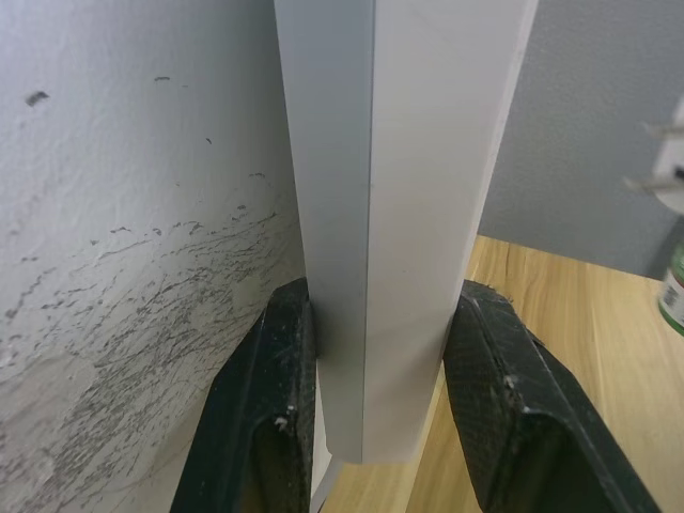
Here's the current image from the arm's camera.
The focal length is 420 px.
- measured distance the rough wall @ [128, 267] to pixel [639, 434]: 41.5 cm.
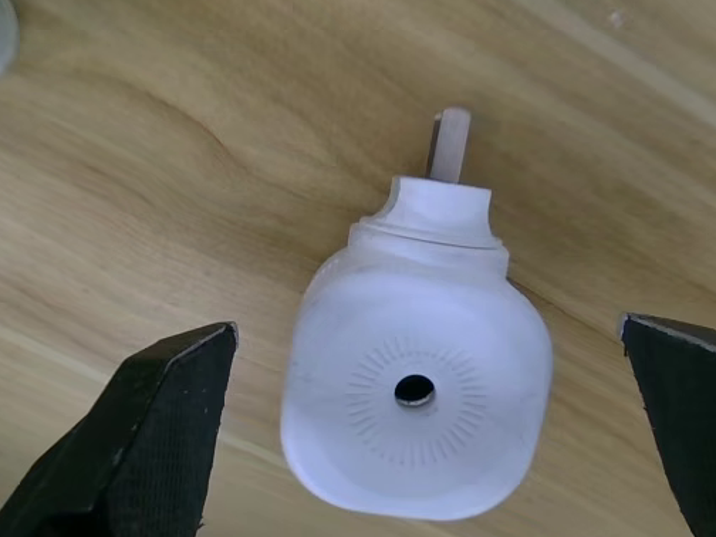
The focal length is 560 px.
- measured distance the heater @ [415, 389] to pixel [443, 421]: 0.9 cm.
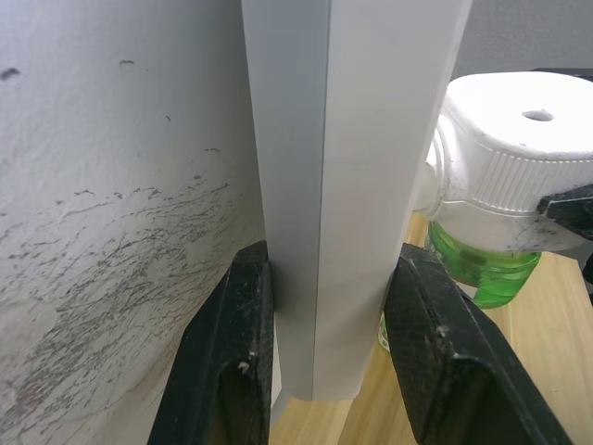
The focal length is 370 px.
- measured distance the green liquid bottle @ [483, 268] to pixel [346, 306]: 8.2 cm.
